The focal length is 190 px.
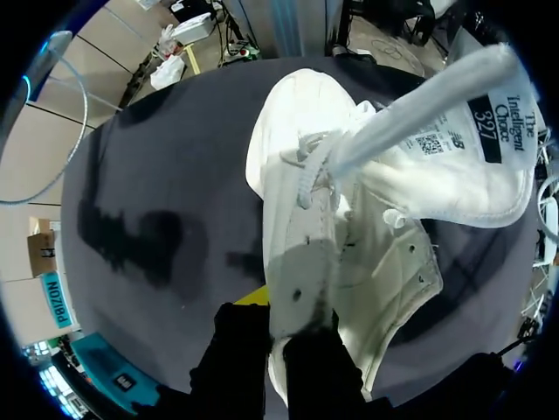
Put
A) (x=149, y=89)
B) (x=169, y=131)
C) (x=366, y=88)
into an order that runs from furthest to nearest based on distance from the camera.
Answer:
(x=149, y=89)
(x=169, y=131)
(x=366, y=88)

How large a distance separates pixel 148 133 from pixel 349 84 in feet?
1.038

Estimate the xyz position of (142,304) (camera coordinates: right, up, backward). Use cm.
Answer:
(-23.1, -15.3, -22.5)

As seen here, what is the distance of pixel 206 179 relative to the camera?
0.679 ft

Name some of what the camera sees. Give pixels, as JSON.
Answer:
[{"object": "tongue", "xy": [454, 149]}]

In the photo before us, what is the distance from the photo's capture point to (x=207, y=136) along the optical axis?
209mm

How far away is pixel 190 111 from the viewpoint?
21.7 cm

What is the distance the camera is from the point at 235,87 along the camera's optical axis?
0.679 feet

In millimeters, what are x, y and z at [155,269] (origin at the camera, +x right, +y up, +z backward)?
(-178, -81, -219)

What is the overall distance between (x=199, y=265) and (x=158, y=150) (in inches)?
7.13

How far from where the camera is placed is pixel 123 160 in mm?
242

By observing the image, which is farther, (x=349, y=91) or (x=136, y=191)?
(x=136, y=191)

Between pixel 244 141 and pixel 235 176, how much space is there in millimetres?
43

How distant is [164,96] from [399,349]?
1.775 feet

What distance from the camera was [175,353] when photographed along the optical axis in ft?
0.700

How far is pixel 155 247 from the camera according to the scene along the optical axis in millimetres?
220

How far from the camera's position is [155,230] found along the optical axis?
0.722 feet

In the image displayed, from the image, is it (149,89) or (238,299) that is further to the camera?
(149,89)
